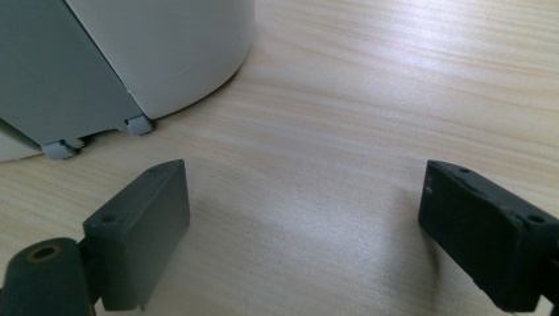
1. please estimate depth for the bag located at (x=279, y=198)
Not found.
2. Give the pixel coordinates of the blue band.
Can't see any blue band.
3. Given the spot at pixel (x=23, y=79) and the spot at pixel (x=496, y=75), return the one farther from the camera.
The spot at pixel (x=496, y=75).
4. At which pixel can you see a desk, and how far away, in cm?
(x=394, y=84), 13.4 centimetres
